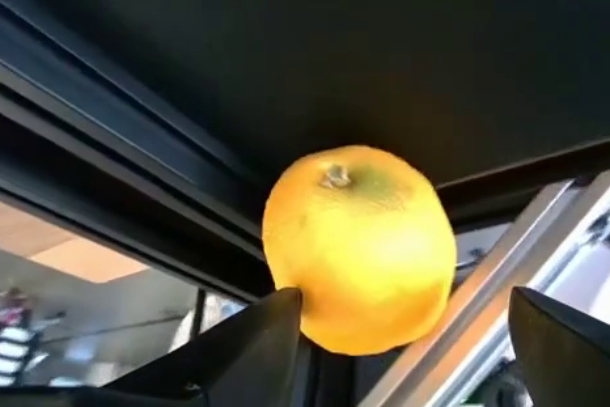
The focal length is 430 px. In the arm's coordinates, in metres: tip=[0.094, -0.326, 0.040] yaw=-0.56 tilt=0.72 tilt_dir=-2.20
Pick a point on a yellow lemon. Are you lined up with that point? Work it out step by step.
Yellow lemon: pixel (359, 249)
Where the gripper would land if lowered straight down: (391, 303)
Error right in the image ≈ -0.009 m
Error up in the image ≈ 0.009 m
Image right, in the arm's axes = (cos(yaw), sin(yaw)) = (cos(-0.56), sin(-0.56)) = (0.847, -0.531)
Image up, in the arm's axes = (-sin(yaw), cos(yaw)) = (0.531, 0.847)
Move = error right * image right + error up * image up = -0.009 * (0.847, -0.531) + 0.009 * (0.531, 0.847) = (-0.003, 0.012) m
New position = tip + move = (0.094, -0.326) + (-0.003, 0.012) = (0.091, -0.314) m
Length of the move = sqrt((-0.003)^2 + 0.012^2) = 0.012 m
Lined up (within 0.02 m)? 0.012 < 0.02, so yes
